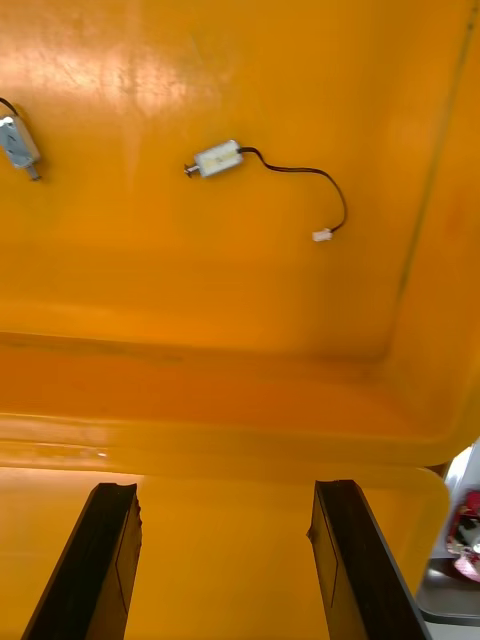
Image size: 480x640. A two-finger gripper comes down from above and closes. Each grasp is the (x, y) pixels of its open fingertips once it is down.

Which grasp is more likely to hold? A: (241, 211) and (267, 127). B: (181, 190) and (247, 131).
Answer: B

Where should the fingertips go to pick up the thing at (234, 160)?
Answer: [[198, 128], [226, 194]]

